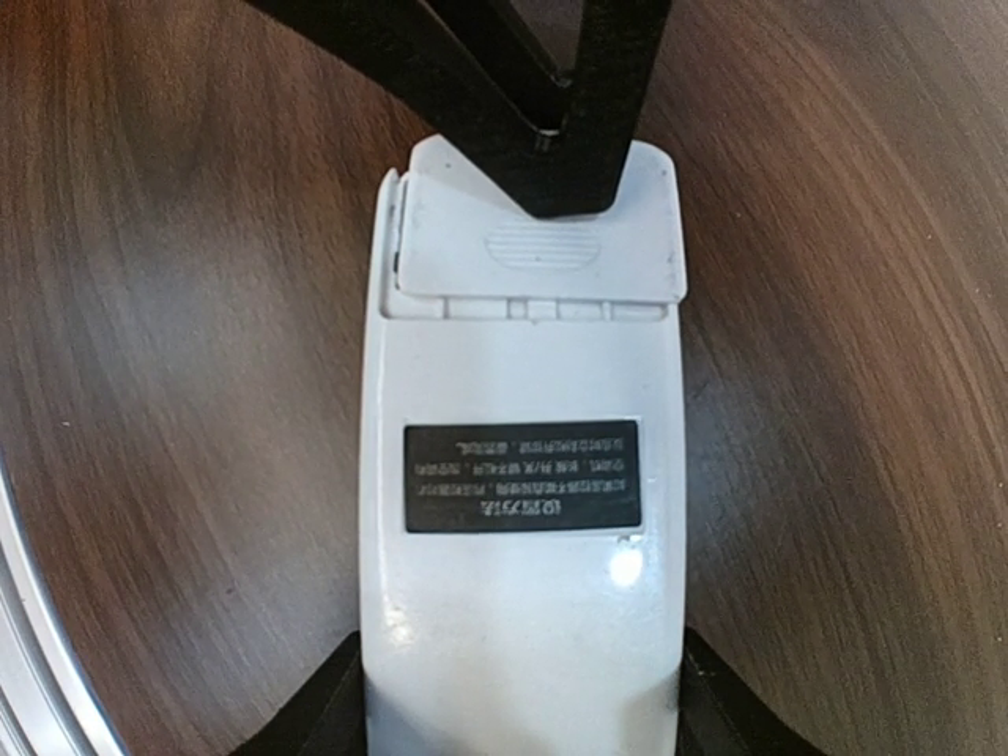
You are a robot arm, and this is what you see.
[request] The black label — real length? Round it.
[reply] approx. 4 centimetres
[request] depth from camera for the ribbed battery cover
Round it.
[reply] approx. 9 centimetres
